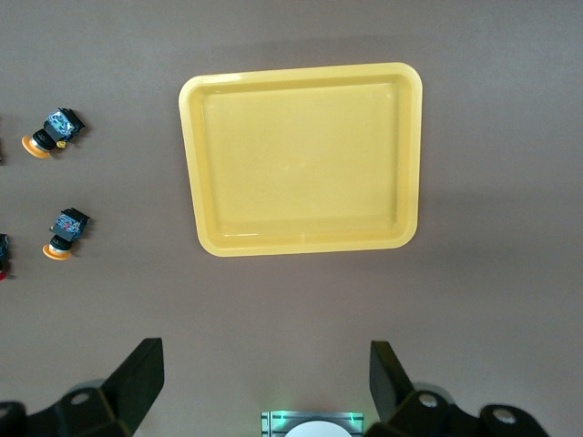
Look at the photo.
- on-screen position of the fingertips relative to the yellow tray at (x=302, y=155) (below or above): below
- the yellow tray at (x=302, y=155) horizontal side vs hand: right
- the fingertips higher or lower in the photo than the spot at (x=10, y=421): higher
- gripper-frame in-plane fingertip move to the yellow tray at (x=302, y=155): right by 28 millimeters, up by 114 millimeters
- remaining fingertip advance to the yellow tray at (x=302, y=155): 387 millimeters
